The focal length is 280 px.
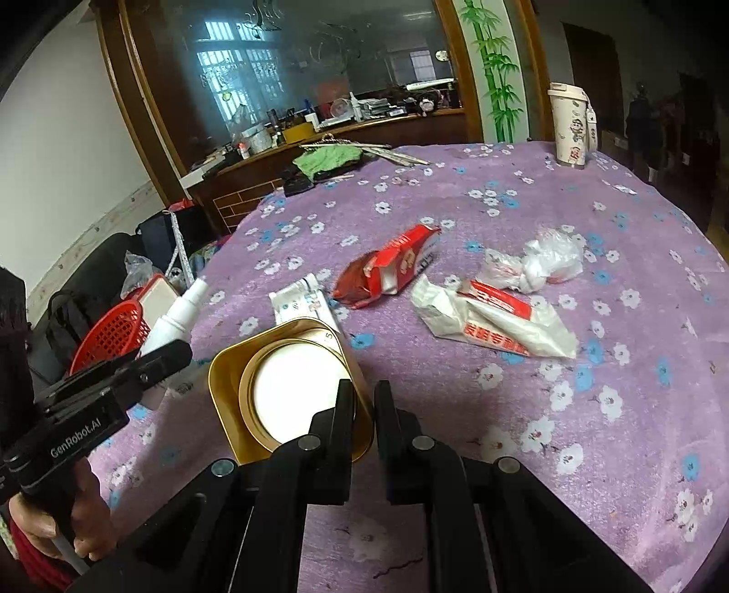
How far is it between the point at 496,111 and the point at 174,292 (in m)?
1.296

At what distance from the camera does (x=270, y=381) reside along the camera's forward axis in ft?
0.443

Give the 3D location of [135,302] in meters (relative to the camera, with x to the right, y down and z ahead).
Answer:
(-0.381, -0.021, 0.362)

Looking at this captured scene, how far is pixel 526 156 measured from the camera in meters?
0.469

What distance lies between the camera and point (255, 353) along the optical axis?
0.450 feet

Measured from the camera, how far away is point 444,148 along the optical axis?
58.8 centimetres

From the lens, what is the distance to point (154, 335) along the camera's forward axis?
146 mm

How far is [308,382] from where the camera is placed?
0.432 feet

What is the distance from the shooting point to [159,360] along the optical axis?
0.130 m

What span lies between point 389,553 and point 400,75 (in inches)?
44.46

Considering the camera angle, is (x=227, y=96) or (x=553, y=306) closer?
(x=553, y=306)

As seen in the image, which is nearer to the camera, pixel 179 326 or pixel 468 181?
pixel 179 326

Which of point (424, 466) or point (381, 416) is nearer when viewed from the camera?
point (424, 466)

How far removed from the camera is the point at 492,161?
0.473 m

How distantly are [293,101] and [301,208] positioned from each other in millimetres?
723

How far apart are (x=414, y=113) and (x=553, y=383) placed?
823 millimetres

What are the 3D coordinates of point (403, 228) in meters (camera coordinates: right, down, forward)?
(0.057, -0.112, 0.349)

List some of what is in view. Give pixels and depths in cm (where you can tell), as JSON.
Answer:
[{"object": "gold tin", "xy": [287, 388], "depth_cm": 13.3}, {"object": "red snack wrapper", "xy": [387, 269], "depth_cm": 22.1}, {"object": "flat white packet", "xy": [301, 301]}, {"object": "white plastic wad", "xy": [542, 260], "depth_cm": 19.1}]
